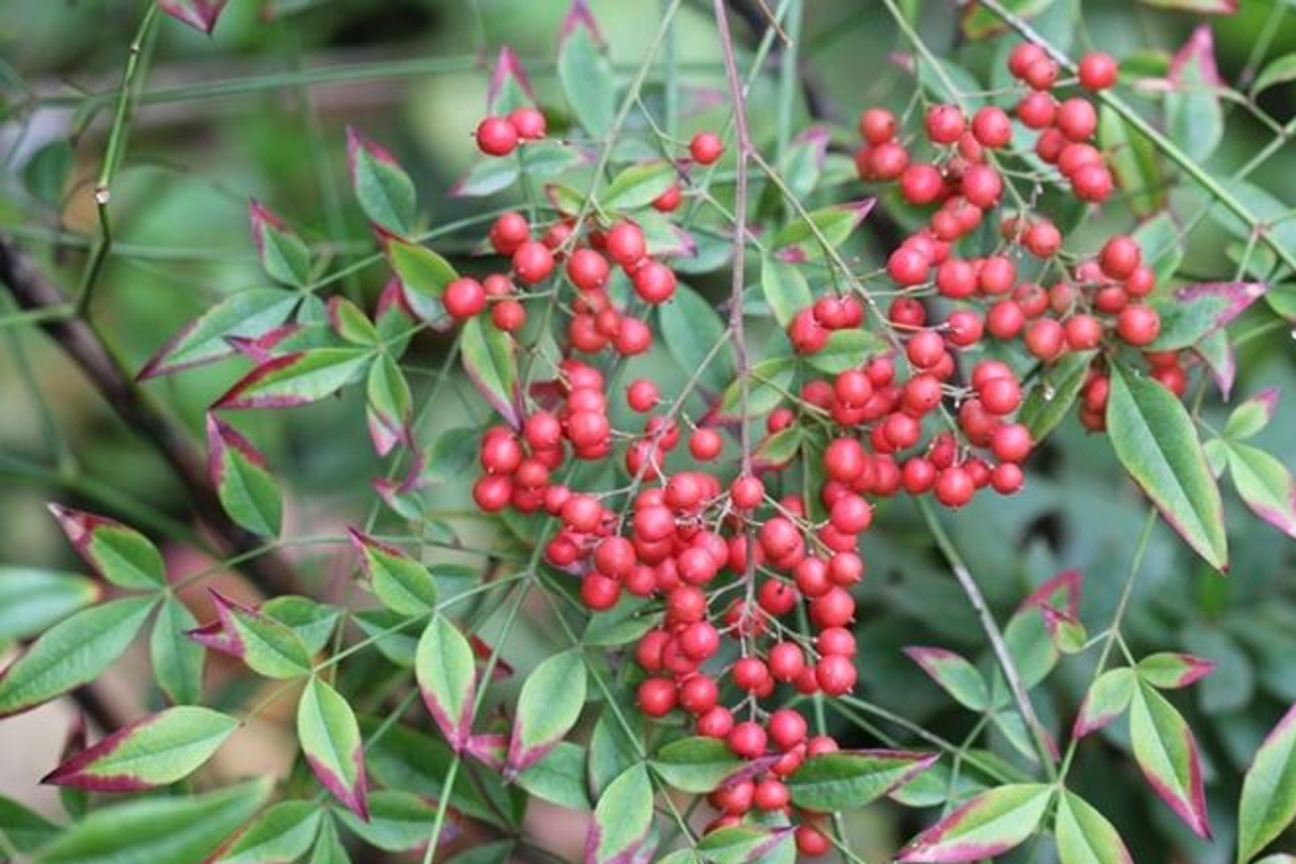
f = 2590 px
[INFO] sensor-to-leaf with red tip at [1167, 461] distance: 0.491 meters
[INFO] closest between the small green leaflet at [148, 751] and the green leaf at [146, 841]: the green leaf
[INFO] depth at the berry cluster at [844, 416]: 0.494 meters
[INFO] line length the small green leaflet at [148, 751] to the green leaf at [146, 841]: 0.074 meters
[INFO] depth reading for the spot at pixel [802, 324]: 0.496 meters
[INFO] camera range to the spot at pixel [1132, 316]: 0.500 meters
